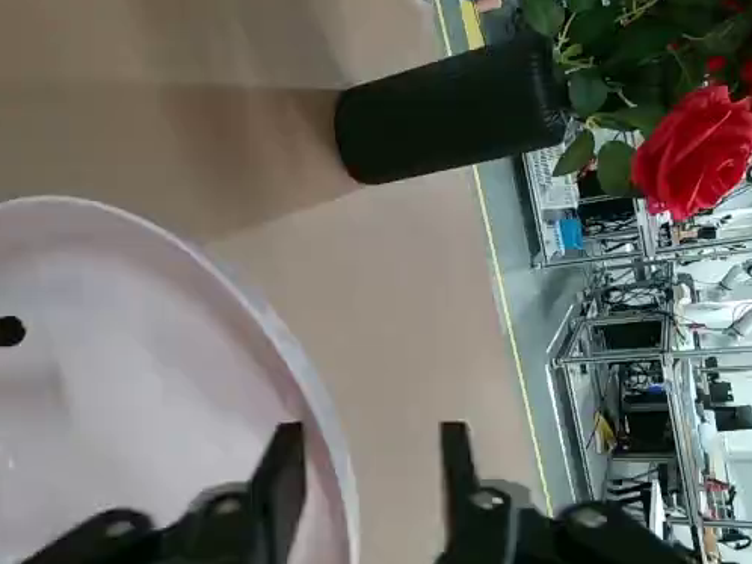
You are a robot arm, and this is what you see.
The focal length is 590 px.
Panning which way, right or left, would be sensible if you want the black vase centred in the shot?
Answer: right
Seen from the wrist camera, if the black vase were carried over to a box held by the gripper, which way would the black vase move, left or right?
Answer: left
